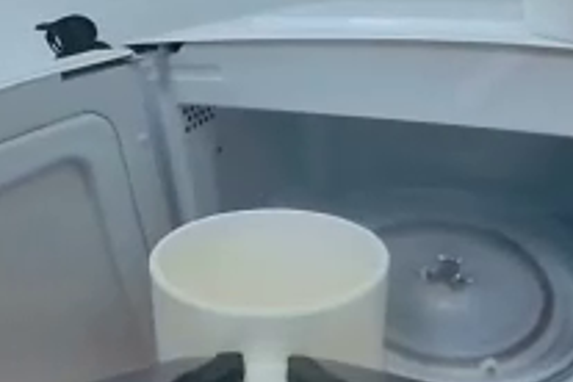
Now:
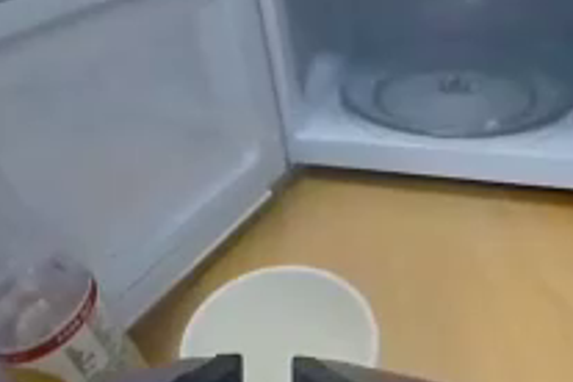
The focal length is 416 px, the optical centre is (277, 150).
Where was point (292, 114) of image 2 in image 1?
hidden
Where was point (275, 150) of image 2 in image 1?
hidden
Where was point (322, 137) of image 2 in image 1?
hidden
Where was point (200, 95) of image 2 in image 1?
[67, 326]
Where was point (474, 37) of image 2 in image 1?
[480, 183]
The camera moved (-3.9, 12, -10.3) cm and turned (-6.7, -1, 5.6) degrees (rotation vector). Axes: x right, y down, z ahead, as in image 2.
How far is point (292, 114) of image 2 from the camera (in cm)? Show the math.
In image 1: hidden, so can't triangulate
Depth ≈ 40.0 cm
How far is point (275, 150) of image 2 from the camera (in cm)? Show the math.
In image 1: hidden, so can't triangulate
Depth ≈ 39.1 cm
